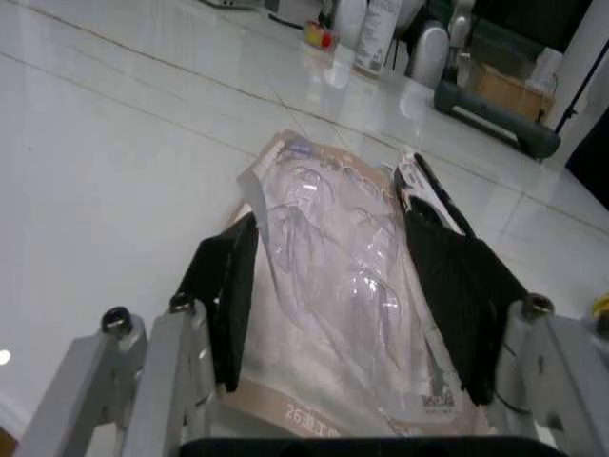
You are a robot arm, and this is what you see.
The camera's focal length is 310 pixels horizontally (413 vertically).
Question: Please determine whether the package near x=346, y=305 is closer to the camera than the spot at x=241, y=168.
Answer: yes

